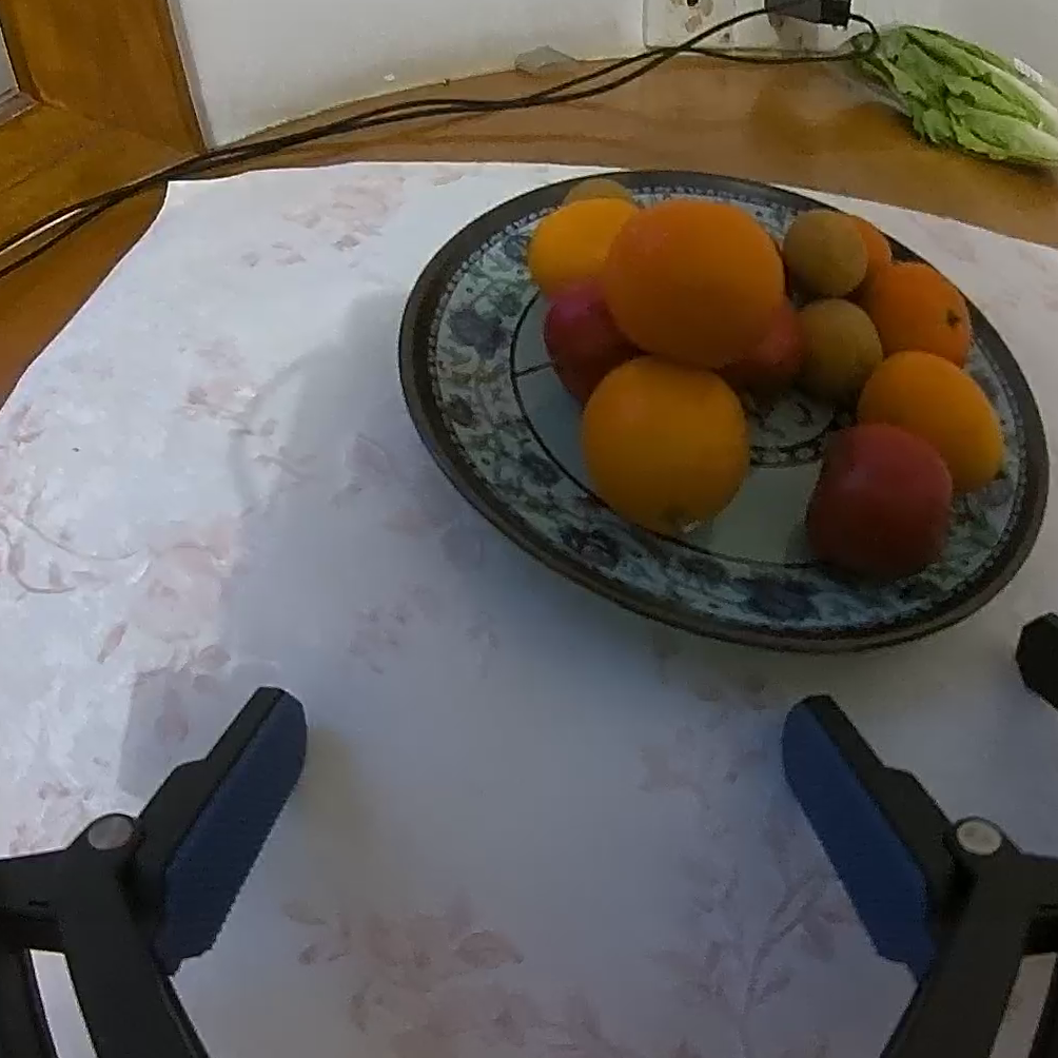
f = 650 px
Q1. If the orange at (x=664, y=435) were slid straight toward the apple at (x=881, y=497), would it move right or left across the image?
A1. right

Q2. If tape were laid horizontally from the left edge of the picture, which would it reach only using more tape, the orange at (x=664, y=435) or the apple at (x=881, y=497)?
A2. the apple

